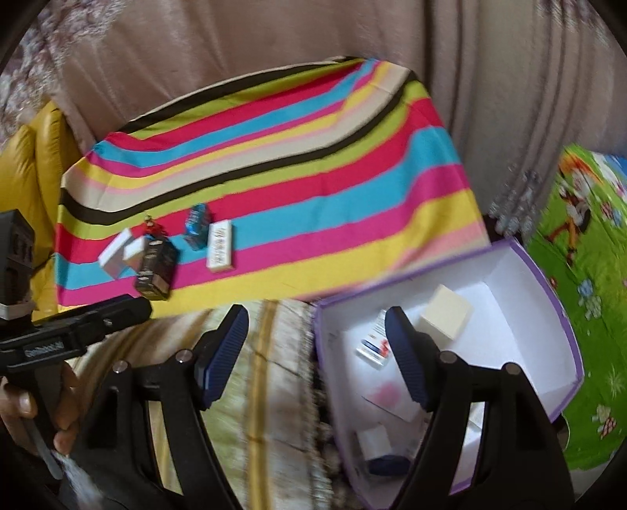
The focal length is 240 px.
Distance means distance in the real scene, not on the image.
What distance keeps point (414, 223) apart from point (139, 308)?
28.3 centimetres

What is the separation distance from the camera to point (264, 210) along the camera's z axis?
1.180 ft

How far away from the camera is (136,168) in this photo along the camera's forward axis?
1.735ft

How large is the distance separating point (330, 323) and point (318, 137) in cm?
38.0

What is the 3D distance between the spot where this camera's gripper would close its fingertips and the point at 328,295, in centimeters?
13.5

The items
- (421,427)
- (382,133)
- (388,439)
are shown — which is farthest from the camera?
(382,133)

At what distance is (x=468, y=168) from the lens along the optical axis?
2.398 ft

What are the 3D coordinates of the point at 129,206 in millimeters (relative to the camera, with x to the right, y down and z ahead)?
(-448, -90, 444)

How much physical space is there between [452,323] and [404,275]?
78 millimetres

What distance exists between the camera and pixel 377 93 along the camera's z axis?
0.425 metres

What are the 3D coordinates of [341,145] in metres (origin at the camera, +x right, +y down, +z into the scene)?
(0.047, -0.188, 0.433)

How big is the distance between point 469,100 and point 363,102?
0.337 m

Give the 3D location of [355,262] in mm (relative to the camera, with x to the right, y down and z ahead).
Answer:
(44, 21, 280)

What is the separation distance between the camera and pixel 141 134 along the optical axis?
55.2cm

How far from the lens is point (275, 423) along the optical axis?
0.130m

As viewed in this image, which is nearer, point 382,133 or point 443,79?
point 382,133

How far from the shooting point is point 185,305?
269 mm

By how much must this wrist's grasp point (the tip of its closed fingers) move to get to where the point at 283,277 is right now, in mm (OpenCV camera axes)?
(-40, 3, 150)

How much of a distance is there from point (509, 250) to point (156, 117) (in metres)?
0.910

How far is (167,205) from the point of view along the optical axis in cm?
41.4

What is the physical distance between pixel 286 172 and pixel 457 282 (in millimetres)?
339

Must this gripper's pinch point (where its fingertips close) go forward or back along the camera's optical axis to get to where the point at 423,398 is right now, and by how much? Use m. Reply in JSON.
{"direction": "back", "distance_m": 0.068}

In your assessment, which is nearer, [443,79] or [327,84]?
[443,79]

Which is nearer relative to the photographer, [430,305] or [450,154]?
[430,305]

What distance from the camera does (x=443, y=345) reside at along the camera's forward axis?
0.753 feet

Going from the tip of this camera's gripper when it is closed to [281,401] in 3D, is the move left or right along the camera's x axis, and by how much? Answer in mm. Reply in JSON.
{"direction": "left", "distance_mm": 27}

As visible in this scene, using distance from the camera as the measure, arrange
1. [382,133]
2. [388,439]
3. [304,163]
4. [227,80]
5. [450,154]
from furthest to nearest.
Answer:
[227,80] → [304,163] → [382,133] → [450,154] → [388,439]
